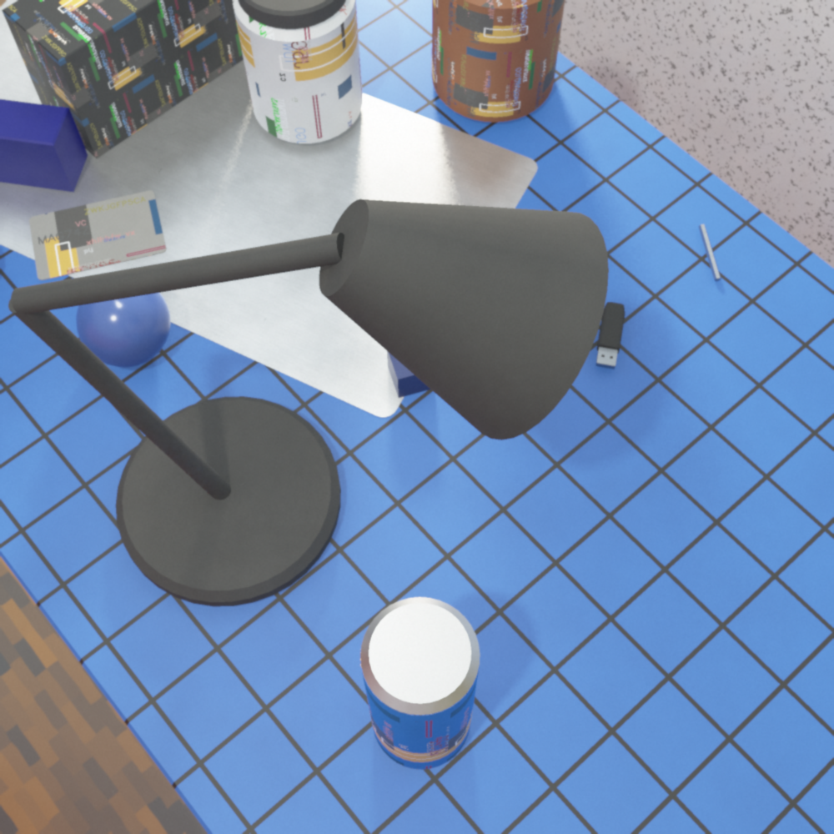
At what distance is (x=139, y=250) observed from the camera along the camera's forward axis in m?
0.766

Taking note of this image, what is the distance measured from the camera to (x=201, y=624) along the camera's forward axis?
2.126 feet

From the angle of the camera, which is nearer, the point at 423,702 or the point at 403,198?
the point at 423,702

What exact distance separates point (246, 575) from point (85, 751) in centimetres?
90.6

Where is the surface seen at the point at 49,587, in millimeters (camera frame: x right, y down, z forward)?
(-212, 98, 659)

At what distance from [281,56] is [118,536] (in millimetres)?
318

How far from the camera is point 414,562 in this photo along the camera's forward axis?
66.4 cm

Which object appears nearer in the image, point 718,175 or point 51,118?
point 51,118

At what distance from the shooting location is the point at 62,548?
2.198ft

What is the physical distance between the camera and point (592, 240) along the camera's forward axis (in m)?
0.451

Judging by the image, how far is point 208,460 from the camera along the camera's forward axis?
0.675 metres

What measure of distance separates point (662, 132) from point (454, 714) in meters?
0.831

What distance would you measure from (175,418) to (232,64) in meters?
0.300

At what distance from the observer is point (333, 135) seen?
801 millimetres

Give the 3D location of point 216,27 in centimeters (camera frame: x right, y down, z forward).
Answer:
(-14.1, -27.3, 80.2)

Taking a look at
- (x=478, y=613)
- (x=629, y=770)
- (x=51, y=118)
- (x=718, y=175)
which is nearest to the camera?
(x=629, y=770)

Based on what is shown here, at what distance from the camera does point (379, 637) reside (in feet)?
1.661
